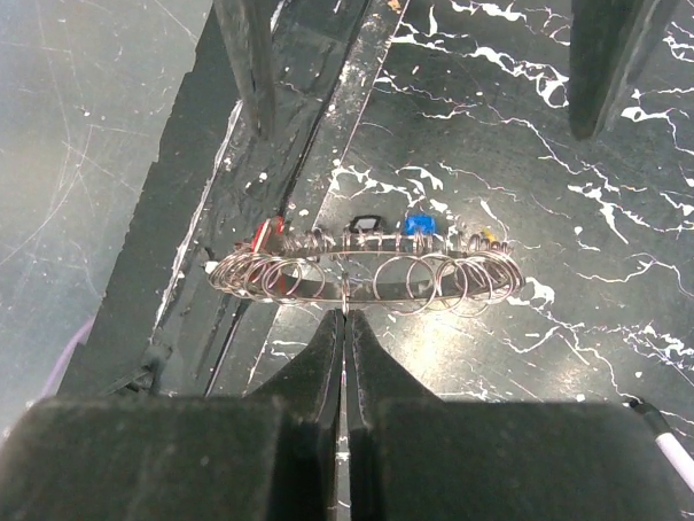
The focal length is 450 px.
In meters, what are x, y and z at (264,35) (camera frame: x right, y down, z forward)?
(-0.021, -0.056, 0.111)

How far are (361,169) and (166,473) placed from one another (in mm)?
351

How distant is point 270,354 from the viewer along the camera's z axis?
1.279ft

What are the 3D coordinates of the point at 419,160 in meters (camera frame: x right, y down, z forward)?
(0.058, -0.081, 0.363)

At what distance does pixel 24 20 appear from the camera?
393 mm

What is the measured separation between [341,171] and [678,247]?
0.272m

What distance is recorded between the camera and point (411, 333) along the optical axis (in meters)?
0.374

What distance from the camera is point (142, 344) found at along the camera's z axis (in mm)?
402

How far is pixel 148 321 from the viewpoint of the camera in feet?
1.312

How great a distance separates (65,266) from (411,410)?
45.3cm

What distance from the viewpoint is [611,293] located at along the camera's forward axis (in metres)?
0.354

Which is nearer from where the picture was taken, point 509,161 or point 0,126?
point 509,161

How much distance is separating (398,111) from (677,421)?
33.5cm

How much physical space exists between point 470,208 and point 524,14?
0.155m

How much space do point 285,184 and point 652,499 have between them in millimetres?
368

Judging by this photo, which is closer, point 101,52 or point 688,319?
point 688,319

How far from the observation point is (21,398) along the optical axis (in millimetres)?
422

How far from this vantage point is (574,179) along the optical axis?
1.150 ft

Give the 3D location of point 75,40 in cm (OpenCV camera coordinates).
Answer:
(-23.7, -19.1, 38.9)

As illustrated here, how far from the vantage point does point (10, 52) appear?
397 millimetres

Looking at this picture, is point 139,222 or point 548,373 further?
point 139,222
